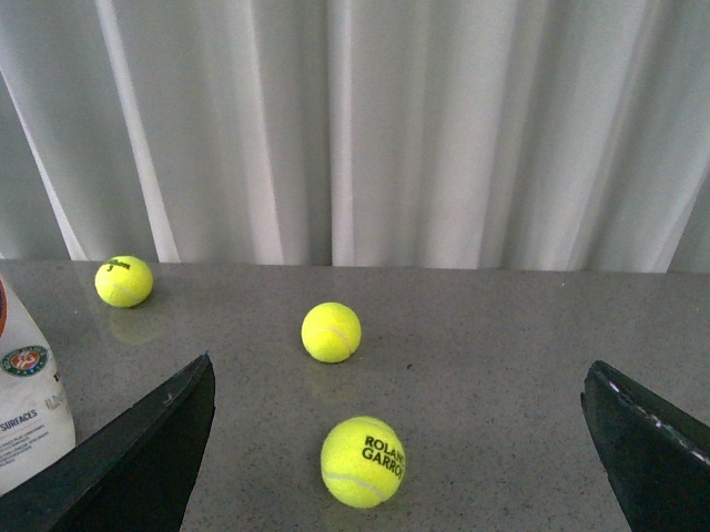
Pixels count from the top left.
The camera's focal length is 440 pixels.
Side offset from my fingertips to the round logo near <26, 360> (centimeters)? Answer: left by 25.2 centimetres
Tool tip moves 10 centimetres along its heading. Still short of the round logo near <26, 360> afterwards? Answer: yes
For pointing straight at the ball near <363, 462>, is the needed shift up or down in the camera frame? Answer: down
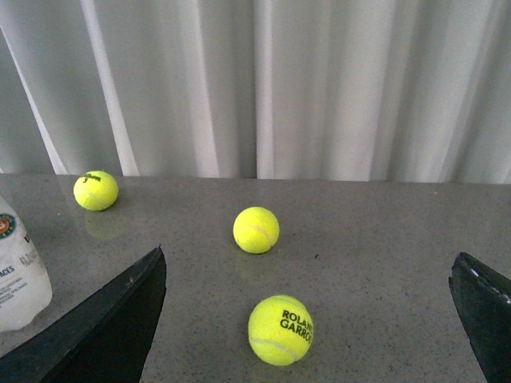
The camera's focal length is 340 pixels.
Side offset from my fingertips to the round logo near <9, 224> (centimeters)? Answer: left by 26.2 centimetres
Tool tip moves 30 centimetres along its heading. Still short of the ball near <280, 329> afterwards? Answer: no
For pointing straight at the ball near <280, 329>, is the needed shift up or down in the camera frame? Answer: down
